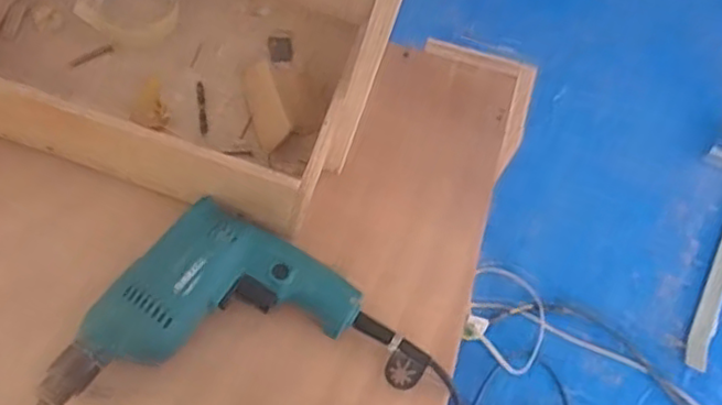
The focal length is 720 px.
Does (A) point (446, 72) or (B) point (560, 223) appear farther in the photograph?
(B) point (560, 223)

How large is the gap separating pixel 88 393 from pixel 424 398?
0.276 m

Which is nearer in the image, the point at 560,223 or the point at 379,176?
the point at 379,176

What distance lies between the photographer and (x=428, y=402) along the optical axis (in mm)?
598

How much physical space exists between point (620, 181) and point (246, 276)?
3.770 ft

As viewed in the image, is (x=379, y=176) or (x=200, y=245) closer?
(x=200, y=245)

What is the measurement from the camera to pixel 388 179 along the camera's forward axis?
0.687 meters

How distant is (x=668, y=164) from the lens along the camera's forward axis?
1567 mm

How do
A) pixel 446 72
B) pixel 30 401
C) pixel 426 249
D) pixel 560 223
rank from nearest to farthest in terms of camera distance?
pixel 30 401 → pixel 426 249 → pixel 446 72 → pixel 560 223

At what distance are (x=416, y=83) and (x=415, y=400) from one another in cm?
32.0

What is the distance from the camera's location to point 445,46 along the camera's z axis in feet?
2.509

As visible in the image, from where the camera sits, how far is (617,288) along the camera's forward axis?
4.712ft

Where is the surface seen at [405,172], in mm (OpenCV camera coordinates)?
(38, -28, 692)

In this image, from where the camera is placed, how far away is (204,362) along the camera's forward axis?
588 mm

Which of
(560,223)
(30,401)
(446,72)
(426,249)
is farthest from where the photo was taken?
(560,223)

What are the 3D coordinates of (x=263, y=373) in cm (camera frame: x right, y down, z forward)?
(-8.4, 14.5, 59.5)

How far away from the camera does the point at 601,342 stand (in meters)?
1.380

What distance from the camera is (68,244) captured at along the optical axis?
2.003 feet

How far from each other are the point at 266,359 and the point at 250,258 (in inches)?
3.47

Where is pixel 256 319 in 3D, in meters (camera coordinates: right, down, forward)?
(-0.092, 0.102, 0.608)

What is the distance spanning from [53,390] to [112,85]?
0.292 m

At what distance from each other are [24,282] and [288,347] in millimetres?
236

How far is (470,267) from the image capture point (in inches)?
25.72
